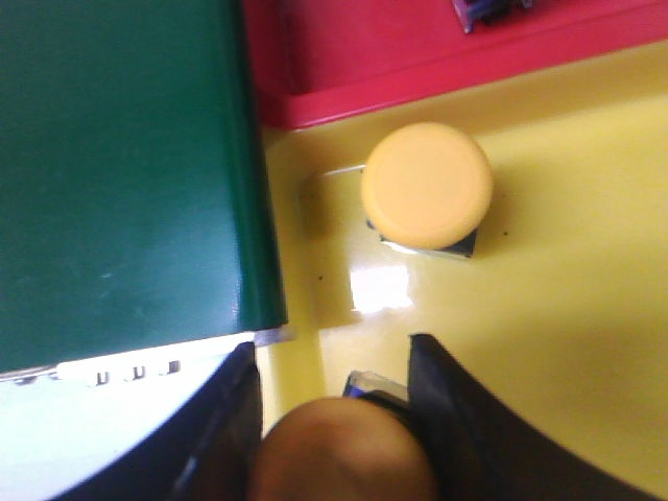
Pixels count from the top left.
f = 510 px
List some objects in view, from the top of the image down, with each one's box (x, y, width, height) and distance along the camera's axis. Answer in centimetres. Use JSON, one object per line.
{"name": "red plastic tray", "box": [245, 0, 423, 128], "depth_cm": 24.8}
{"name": "dark green box", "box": [0, 0, 285, 373], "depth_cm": 18.2}
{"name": "yellow plastic tray", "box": [260, 42, 408, 455], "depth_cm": 21.0}

